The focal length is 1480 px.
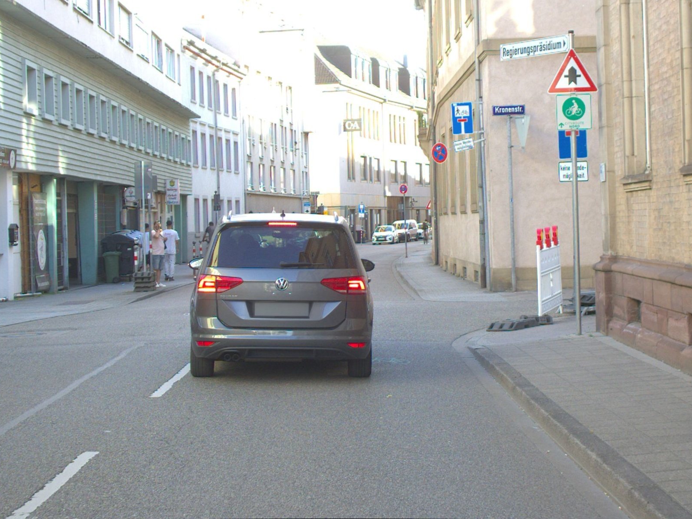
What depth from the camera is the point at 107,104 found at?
42.5m

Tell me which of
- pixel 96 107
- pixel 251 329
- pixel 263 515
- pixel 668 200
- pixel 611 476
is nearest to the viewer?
pixel 263 515

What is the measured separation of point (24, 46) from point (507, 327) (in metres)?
16.5

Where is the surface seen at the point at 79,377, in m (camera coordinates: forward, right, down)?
(14.77, -2.66, 1.17)

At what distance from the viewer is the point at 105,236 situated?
4381cm

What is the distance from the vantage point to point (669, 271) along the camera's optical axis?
1479 centimetres

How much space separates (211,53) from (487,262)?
123 feet

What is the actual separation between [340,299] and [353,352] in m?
0.51

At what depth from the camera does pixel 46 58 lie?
35.0 meters

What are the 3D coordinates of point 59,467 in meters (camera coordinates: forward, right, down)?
(9.52, -1.84, 1.33)

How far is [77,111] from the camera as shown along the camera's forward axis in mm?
38424

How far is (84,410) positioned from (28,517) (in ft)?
13.8

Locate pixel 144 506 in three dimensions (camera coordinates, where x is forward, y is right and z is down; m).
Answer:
(8.27, -1.12, 1.37)

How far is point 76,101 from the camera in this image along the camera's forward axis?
38130 mm

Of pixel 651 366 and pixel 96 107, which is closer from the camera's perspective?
pixel 651 366

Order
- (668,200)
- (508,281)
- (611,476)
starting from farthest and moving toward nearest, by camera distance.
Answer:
(508,281) > (668,200) > (611,476)

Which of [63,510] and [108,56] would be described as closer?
[63,510]

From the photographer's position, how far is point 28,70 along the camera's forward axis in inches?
1296

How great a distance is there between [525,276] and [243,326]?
54.3 feet

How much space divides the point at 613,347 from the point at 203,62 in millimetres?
52768

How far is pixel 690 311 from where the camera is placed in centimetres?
1339

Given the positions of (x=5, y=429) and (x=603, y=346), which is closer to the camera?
(x=5, y=429)

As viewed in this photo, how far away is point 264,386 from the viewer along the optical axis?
13962mm
